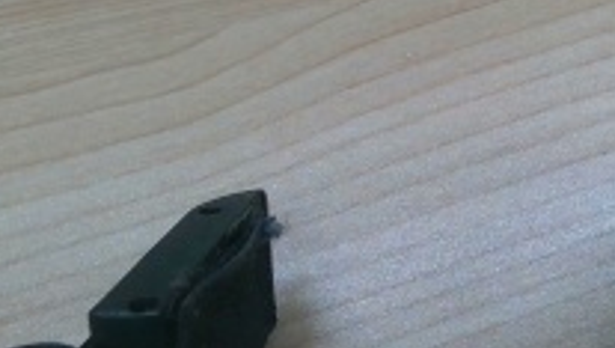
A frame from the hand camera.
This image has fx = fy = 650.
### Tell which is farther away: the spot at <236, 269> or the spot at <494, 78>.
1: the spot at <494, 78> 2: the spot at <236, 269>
1: the spot at <494, 78>

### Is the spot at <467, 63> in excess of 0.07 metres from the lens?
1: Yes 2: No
1: Yes

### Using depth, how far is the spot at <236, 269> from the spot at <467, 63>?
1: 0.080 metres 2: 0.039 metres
1: 0.080 metres

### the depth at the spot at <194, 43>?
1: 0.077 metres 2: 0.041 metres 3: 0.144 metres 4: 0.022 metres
3: 0.144 metres

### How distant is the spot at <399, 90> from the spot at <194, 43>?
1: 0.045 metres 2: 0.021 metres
1: 0.045 metres

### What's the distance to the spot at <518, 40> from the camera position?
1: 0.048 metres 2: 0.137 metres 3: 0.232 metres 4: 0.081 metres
2: 0.137 metres

